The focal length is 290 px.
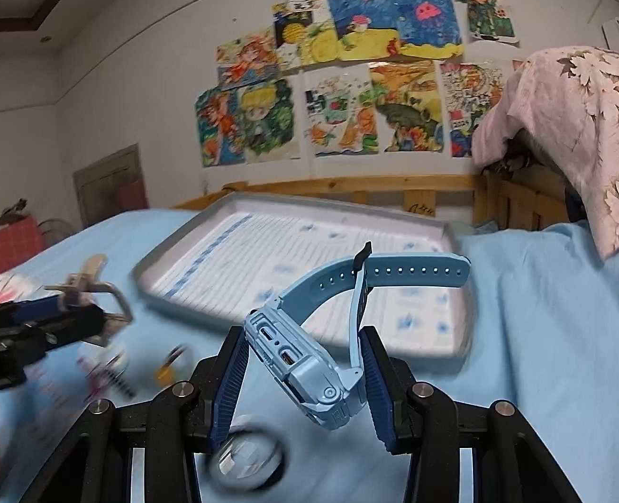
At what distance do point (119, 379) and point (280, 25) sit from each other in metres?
1.290

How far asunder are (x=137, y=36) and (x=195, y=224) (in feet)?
5.392

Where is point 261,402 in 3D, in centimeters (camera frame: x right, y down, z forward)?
(-3.5, 11.3, 19.6)

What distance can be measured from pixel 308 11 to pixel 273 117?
0.503 m

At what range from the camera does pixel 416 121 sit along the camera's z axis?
0.944 m

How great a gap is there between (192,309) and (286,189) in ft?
3.166

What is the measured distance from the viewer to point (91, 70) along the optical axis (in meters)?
1.297

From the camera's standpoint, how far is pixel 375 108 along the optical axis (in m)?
0.976

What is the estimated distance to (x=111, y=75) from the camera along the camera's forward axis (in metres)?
1.261

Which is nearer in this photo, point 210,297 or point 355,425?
point 355,425

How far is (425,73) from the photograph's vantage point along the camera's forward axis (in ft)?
2.840

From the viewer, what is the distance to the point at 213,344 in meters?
0.256

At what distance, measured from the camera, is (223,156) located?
1233mm

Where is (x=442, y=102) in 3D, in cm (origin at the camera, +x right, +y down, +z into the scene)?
(48.8, -54.5, 88.6)

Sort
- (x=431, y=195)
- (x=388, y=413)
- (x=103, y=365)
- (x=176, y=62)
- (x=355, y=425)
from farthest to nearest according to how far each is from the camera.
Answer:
(x=176, y=62) > (x=431, y=195) > (x=103, y=365) > (x=355, y=425) > (x=388, y=413)

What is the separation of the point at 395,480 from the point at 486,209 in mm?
1022

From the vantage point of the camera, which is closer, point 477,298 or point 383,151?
point 477,298

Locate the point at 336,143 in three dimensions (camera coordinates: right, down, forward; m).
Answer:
(0.107, -0.414, 1.069)

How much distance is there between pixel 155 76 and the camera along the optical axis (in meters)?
1.185

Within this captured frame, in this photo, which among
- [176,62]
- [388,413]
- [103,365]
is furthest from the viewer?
[176,62]

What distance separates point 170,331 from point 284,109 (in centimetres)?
104.2

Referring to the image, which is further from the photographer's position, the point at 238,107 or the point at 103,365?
the point at 238,107

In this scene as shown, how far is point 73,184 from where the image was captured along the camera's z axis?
1705mm
